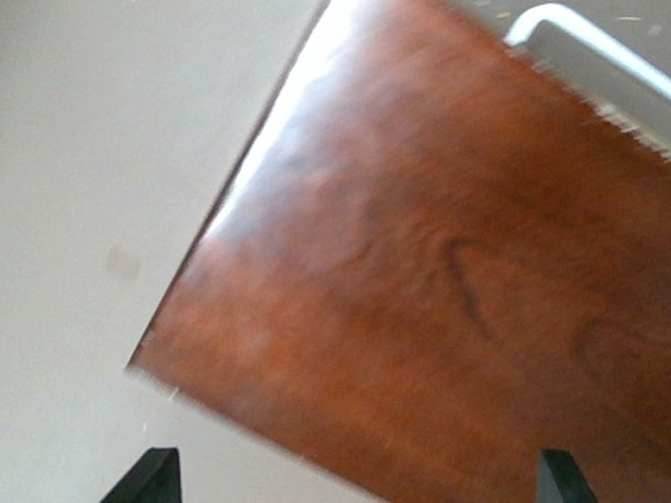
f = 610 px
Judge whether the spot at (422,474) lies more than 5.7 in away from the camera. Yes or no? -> Yes
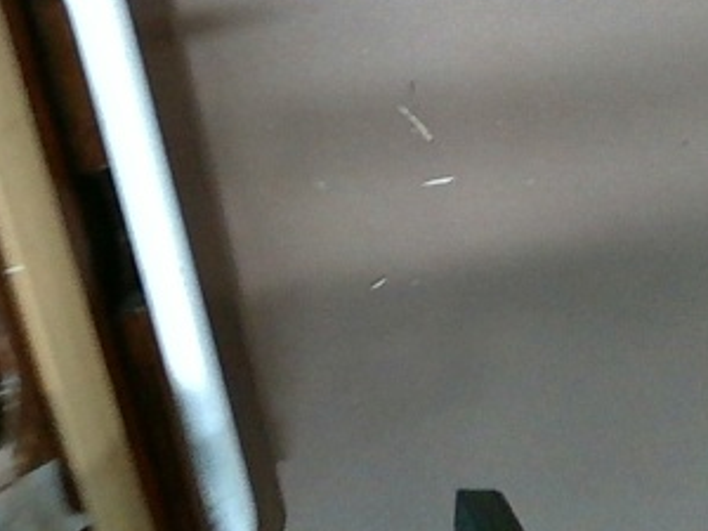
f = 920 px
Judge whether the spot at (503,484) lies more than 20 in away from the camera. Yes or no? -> No
